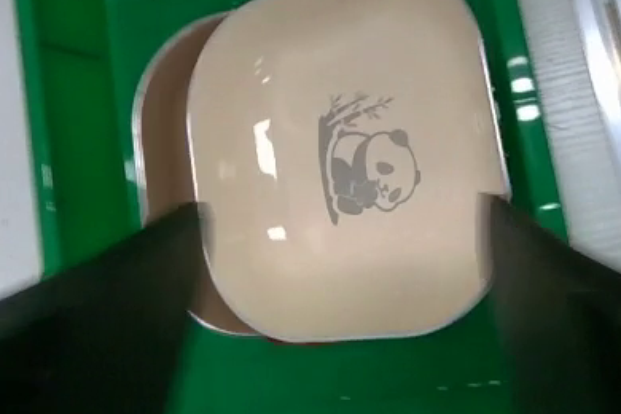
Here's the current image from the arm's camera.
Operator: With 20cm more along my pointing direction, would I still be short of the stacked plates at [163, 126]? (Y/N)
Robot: N
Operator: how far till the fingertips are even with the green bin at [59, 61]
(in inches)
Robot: Roughly 6.3in.
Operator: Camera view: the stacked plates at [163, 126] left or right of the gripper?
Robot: My answer: left.
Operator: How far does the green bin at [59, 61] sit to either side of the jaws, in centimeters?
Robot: Should be 15.5cm to the left.
